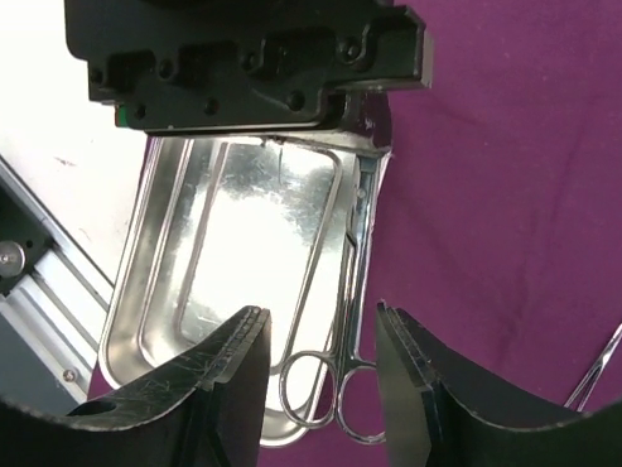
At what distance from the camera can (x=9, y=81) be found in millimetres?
412

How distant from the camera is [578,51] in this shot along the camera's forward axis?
1.095 feet

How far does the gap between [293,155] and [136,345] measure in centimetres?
18.5

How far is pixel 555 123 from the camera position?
0.336 m

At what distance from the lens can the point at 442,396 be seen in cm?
7.8

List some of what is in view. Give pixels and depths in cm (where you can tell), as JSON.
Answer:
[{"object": "tray", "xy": [237, 237], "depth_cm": 37.6}, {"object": "ring-handled instrument", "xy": [355, 263]}]

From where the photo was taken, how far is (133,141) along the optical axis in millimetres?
392

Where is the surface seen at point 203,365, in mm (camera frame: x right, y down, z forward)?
(-20, 25, 95)

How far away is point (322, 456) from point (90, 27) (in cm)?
33.4

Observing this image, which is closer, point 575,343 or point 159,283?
point 575,343

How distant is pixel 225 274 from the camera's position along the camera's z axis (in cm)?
37.8

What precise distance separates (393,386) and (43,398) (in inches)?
15.16

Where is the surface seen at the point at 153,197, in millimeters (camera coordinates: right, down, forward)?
(-116, -26, 370)

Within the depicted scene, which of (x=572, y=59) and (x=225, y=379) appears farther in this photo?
(x=572, y=59)

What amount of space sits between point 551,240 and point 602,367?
9.3cm

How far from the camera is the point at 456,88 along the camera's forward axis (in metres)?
0.348

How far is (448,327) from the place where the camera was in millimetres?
348
